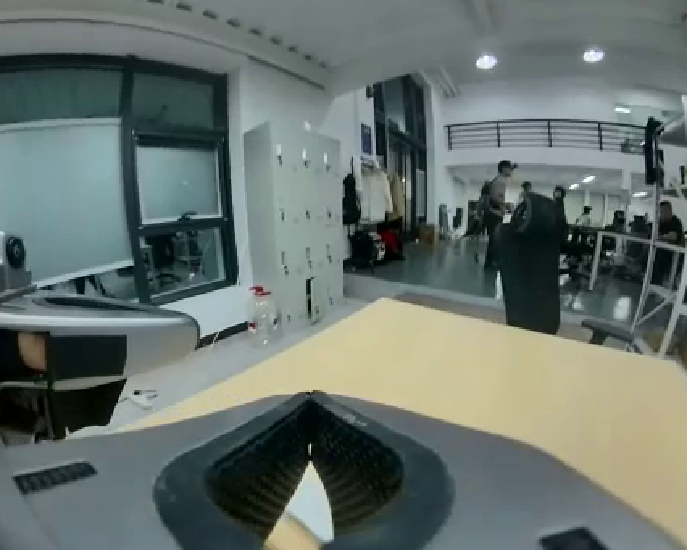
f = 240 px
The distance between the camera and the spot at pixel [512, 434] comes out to 0.33 m.
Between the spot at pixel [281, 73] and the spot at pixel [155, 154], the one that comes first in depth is the spot at pixel [155, 154].
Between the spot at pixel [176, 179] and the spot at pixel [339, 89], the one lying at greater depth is the spot at pixel [339, 89].
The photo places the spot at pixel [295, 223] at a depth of 1.98 m.
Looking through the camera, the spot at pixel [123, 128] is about 1.27 m away.
